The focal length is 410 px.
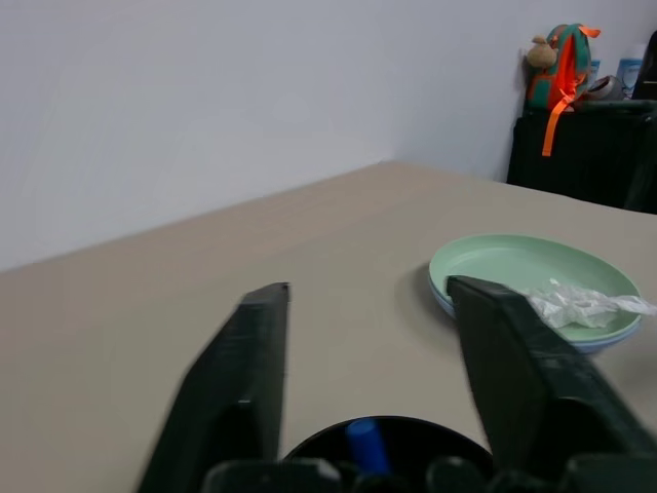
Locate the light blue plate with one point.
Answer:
(581,344)

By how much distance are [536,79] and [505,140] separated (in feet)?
0.570

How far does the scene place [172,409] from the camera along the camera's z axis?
0.064 meters

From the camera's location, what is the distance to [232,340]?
7.1 centimetres

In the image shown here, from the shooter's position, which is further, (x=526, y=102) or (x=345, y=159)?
(x=526, y=102)

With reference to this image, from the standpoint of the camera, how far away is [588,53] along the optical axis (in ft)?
3.370

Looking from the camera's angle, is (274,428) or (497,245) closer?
(274,428)

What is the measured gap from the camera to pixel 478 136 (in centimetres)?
107.8

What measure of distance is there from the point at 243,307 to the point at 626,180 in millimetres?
1165

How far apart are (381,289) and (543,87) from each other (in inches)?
38.00

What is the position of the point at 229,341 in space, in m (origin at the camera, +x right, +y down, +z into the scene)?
(-0.017, 0.016, 0.071)

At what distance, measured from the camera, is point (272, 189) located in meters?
0.720

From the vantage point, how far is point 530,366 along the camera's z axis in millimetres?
66

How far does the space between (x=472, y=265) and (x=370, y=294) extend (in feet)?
0.404

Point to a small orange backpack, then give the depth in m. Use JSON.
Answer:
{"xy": [562, 63], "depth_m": 1.030}

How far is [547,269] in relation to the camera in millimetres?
430

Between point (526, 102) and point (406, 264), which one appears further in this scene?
point (526, 102)

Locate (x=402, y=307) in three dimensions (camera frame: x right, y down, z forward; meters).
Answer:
(0.071, 0.056, 0.387)

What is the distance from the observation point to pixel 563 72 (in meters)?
1.038

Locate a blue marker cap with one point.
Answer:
(361, 445)
